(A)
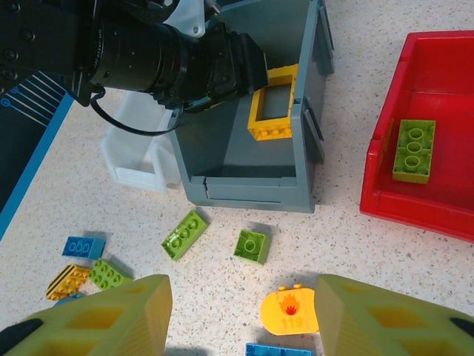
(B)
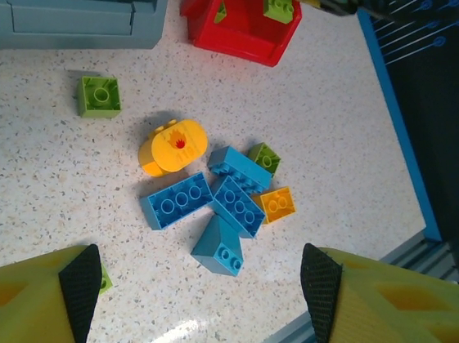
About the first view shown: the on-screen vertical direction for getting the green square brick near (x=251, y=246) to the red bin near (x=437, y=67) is up
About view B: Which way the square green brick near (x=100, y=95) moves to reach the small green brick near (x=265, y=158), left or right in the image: right.
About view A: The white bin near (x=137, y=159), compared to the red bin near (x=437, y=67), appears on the left side in the image.
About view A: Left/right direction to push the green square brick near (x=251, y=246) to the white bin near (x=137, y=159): left.
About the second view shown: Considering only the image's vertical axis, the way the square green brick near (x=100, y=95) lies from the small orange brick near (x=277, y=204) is up.
